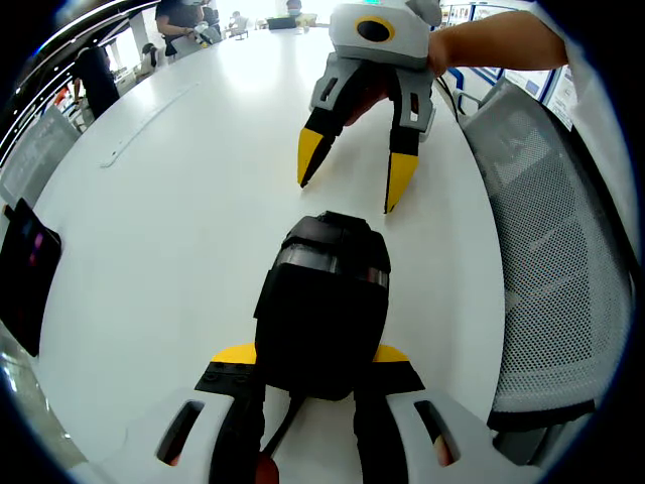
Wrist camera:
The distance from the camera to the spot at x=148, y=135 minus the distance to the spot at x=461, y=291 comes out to 99 millimetres.
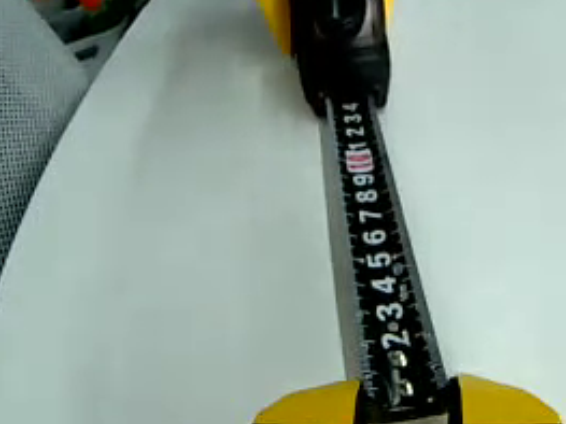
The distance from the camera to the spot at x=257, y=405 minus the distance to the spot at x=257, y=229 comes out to -50 millimetres.
